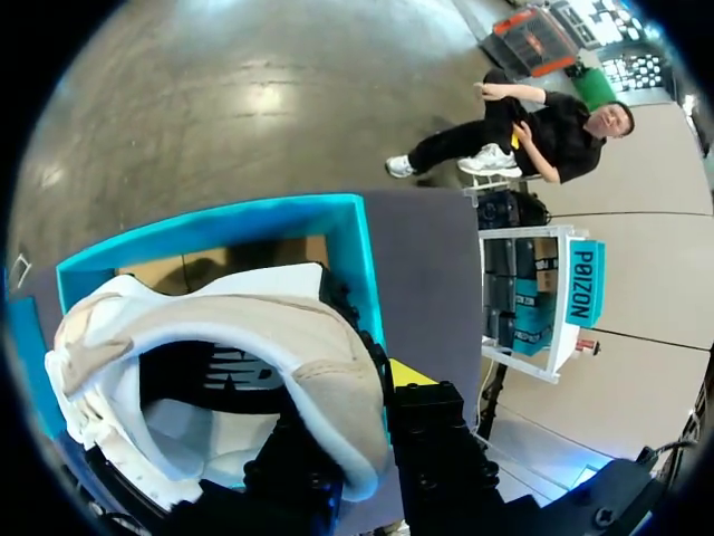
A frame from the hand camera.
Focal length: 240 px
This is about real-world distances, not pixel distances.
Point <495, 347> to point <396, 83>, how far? 190.2 centimeters.
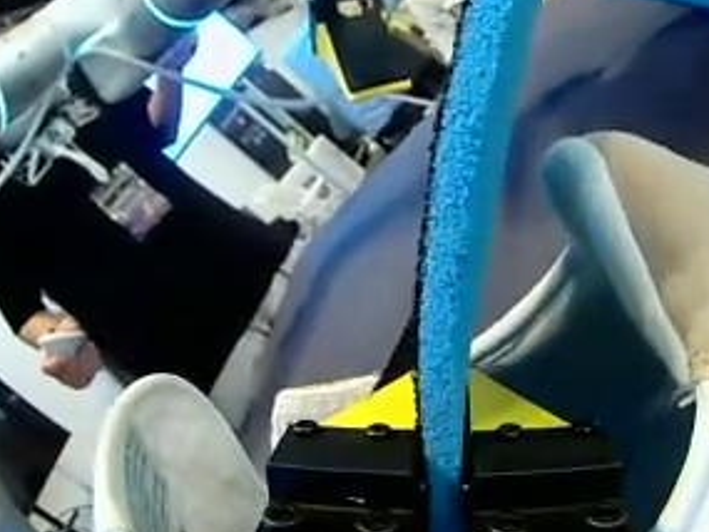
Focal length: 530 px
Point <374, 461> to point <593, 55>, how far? 44.0 centimeters.
